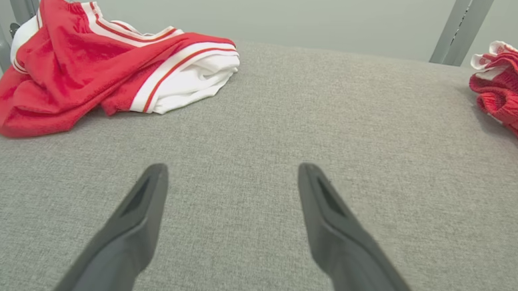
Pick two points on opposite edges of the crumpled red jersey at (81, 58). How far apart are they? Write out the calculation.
Real size ≈ 23.5 cm
Edges: (5, 72), (209, 35)
Apparent size = √((209 − 5)² + (72 − 35)²) = 207 px
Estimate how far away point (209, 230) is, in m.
0.22
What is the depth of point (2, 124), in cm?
27.9
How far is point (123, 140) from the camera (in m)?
0.28
